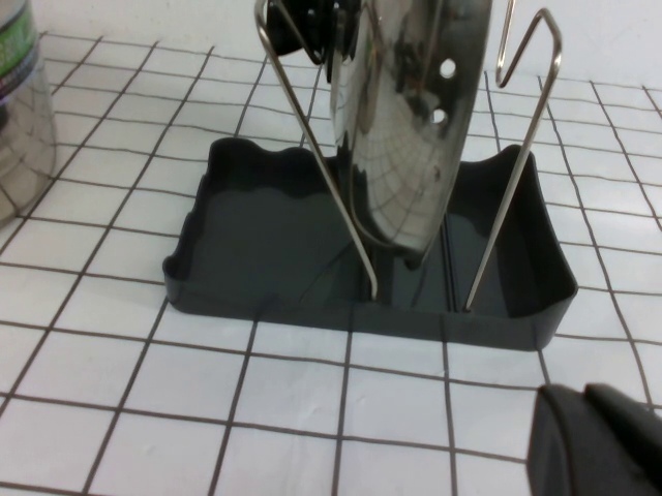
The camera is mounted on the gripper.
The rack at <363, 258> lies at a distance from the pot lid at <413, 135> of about nine centimetres.
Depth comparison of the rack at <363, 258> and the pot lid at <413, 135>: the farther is the rack.
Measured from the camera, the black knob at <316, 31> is twenty-eight centimetres away.
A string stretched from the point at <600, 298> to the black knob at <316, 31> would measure twenty-two centimetres.
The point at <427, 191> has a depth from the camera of twenty-four centimetres.
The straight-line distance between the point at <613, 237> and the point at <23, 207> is thirty-six centimetres.
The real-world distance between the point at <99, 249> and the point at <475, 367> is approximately twenty-two centimetres.
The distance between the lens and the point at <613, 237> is forty-one centimetres.
